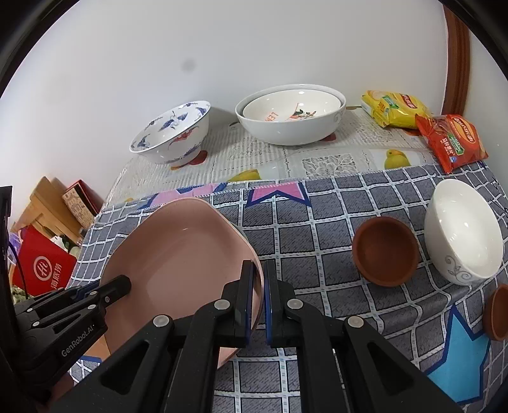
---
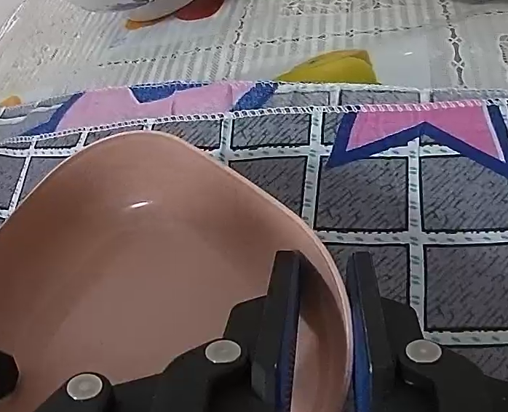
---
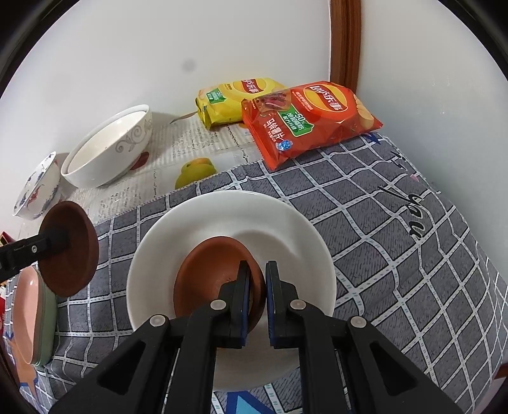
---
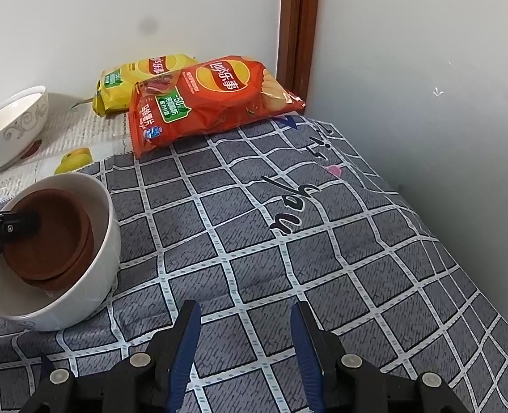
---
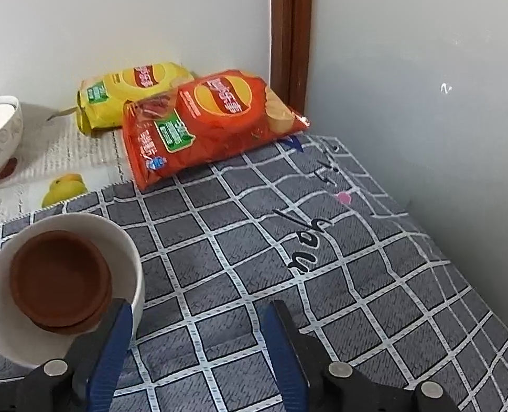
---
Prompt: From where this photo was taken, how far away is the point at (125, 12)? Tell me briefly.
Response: Depth: 0.407 metres.

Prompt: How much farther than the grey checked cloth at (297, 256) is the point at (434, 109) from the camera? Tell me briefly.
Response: By about 0.089 metres.

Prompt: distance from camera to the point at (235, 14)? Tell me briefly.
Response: It's roughly 0.489 metres from the lens.

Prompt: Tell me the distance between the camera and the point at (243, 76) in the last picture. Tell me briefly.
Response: Maybe 0.358 metres.

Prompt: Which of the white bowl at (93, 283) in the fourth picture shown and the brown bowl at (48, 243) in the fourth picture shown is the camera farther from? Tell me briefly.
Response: The brown bowl is deeper.

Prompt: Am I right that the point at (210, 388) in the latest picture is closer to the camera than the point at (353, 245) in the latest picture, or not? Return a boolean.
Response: true

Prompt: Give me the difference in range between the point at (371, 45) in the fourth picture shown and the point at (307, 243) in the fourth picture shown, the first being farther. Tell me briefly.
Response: My estimate is 0.138 metres.

